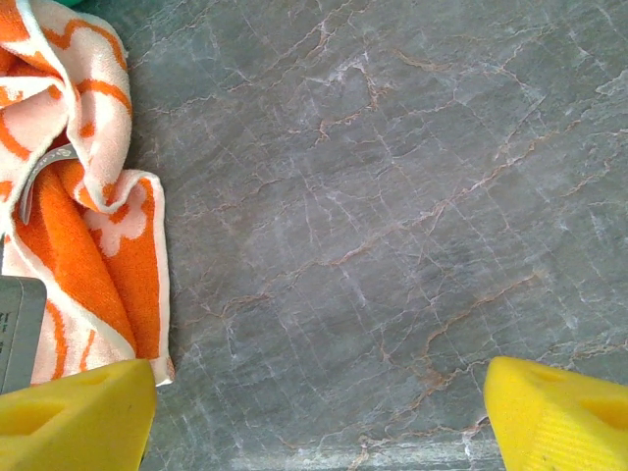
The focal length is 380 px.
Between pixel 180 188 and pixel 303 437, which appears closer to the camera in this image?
pixel 303 437

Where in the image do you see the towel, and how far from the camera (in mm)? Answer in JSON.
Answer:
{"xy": [93, 226], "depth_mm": 240}

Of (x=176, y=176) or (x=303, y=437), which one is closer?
(x=303, y=437)

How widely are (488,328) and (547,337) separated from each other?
2.4 centimetres

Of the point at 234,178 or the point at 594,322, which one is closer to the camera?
the point at 594,322

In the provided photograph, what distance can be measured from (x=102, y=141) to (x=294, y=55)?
4.86 inches

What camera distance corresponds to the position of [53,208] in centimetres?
22.5

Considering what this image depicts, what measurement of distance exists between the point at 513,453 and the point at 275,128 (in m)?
0.183

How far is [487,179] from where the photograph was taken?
18.0 cm

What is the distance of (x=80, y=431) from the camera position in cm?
6.7

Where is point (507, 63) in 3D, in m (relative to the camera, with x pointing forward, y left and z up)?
(0.182, -0.091, 0.081)

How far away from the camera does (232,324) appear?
0.213 m

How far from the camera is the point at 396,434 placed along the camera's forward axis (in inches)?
7.16

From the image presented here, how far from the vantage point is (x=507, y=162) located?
17.8 cm

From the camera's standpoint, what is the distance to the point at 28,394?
0.073 metres

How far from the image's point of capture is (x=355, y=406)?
189 millimetres

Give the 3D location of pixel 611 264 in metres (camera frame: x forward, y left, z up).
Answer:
(0.162, -0.125, -0.014)
